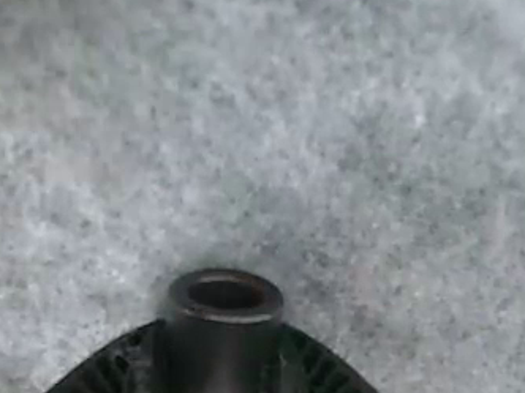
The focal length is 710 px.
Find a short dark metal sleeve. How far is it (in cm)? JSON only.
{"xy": [225, 314], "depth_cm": 10.8}
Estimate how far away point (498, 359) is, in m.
0.128
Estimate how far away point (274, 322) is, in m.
0.111
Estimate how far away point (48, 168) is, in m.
0.114
